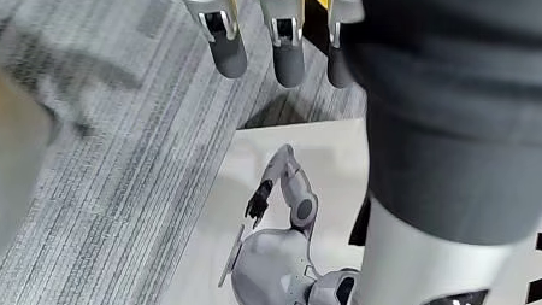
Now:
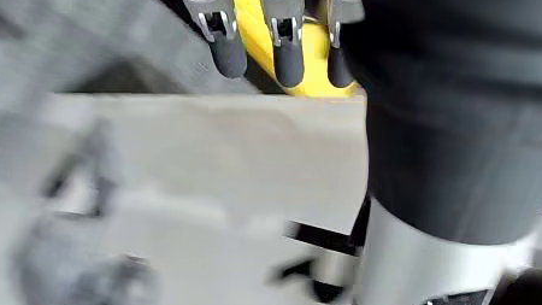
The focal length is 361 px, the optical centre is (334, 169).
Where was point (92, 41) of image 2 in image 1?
[257, 84]
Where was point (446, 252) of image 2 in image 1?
on the gripper
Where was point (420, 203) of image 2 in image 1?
on the gripper
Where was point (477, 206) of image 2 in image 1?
on the gripper
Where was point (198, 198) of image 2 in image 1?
hidden
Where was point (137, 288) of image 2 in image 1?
hidden
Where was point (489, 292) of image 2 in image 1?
on the gripper
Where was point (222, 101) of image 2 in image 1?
hidden
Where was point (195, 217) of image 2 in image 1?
hidden
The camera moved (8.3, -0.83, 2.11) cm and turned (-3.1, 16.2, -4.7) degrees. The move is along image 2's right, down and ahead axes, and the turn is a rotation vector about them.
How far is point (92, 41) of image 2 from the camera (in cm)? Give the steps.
Same point in image 1: (257, 84)
Lens distortion: small
Corrected for the turn = (257, 84) rotated by (3.1, -16.2, 4.7) degrees = (147, 41)
Shift in x = 147 - 92 = 55 px
Pixels from centre = 147 - 334 = -187 px
Depth = (focal length * move right - pixels from centre * move ahead) / shift = (361 * 8.3 - (-187) * 2.11) / 55 = (2996.3 - (-394.57)) / 55 = 3390.87 / 55 = 61.7 cm
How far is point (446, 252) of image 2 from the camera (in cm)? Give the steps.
Same point in image 1: it moves with the camera, so can't triangulate
Depth by eye ~ 8.4 cm
